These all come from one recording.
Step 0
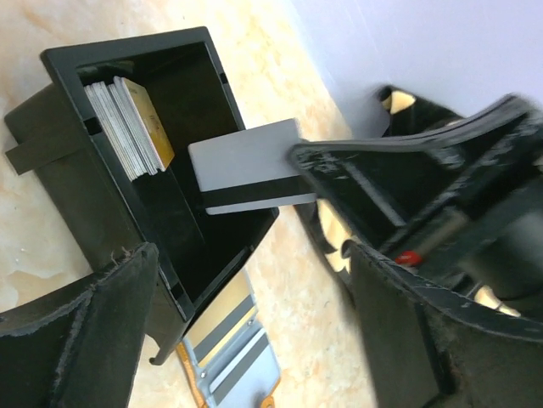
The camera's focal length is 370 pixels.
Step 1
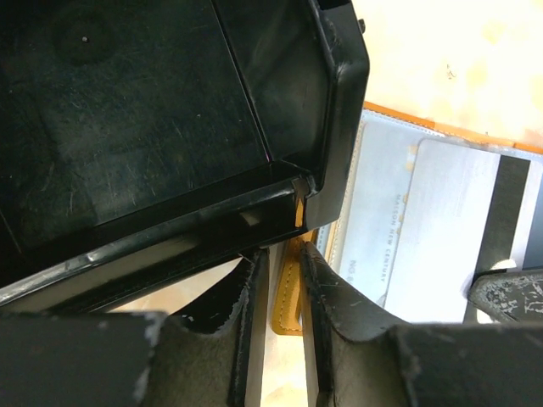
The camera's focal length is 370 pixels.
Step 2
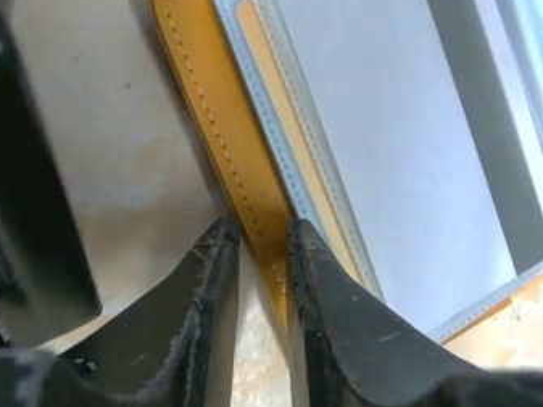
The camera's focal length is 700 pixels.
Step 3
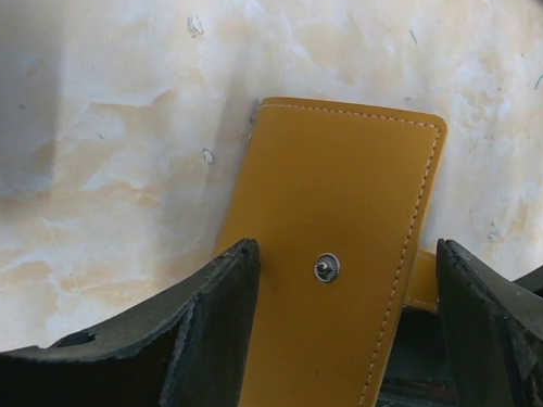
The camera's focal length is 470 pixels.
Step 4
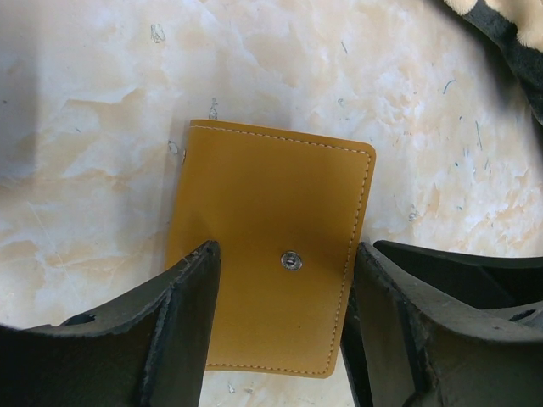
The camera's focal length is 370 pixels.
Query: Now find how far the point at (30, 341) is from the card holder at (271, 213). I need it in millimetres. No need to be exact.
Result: 111
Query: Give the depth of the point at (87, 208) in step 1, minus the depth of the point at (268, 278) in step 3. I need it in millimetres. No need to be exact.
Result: -21
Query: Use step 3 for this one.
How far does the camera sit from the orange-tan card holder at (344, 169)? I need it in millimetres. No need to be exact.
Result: 150
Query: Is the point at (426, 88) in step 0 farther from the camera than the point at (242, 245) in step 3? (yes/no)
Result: Yes
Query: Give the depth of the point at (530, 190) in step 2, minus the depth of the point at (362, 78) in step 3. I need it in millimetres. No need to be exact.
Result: -36
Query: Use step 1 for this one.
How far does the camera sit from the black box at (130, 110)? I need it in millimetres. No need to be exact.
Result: 139
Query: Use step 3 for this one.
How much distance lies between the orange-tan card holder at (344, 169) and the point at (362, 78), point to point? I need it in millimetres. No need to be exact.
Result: 75
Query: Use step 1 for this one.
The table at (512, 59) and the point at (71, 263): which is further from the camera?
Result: table at (512, 59)
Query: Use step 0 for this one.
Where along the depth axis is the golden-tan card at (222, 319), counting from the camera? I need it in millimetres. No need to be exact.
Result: 309
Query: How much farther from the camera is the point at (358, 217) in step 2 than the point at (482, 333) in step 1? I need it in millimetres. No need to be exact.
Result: 124
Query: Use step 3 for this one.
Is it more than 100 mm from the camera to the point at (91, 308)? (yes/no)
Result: Yes
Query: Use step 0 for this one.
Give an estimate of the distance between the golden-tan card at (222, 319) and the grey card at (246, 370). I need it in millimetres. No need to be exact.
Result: 57
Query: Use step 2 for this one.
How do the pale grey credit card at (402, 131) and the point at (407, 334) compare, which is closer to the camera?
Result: point at (407, 334)
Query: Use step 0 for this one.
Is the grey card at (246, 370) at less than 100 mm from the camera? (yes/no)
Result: No
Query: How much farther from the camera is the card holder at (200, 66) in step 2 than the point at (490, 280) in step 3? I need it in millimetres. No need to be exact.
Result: 41
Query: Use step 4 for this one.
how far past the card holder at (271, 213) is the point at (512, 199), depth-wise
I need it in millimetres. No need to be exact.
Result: 174
